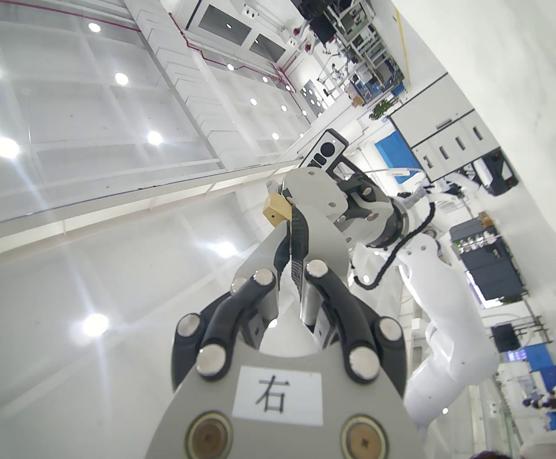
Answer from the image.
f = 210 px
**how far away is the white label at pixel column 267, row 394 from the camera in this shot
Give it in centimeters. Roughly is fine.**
5 cm

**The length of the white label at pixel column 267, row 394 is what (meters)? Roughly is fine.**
0.02 m

